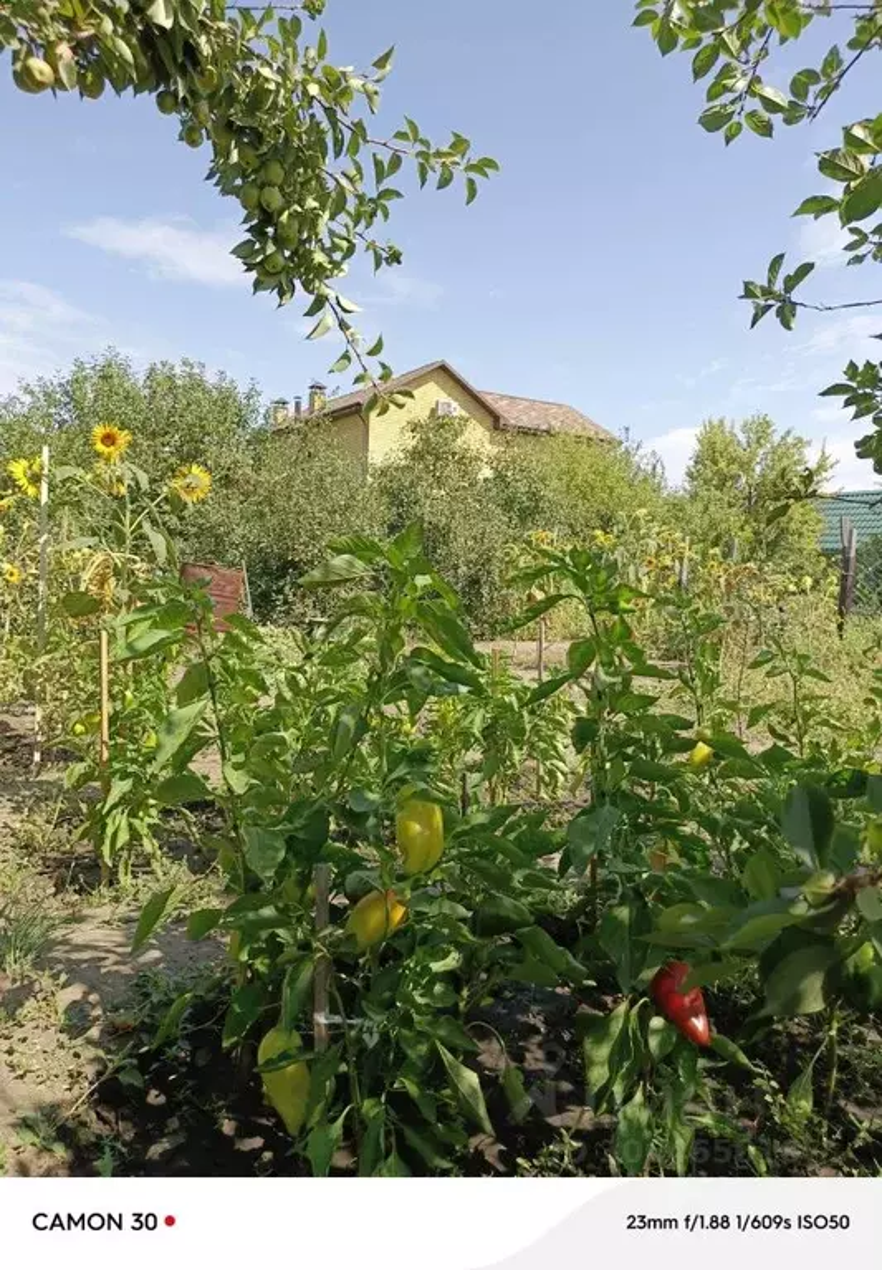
1. Give the true size of the red bell pepper near (x=680, y=1002) along its longest axis. I need it in meters. No need to be exact.
0.1
